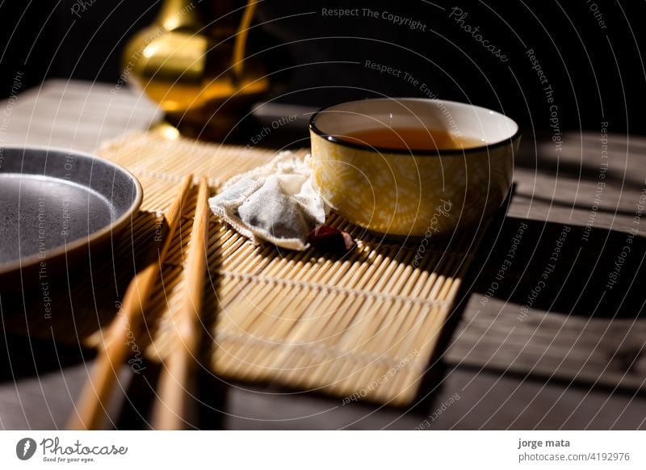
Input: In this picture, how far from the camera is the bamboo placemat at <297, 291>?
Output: about 0.495 m
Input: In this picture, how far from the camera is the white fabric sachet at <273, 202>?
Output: about 0.535 m
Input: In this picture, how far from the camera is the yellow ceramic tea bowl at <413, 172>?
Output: about 0.507 m
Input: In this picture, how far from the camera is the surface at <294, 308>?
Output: about 0.481 m
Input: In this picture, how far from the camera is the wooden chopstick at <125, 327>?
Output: about 0.454 m
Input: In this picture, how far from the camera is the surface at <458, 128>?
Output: about 0.587 m
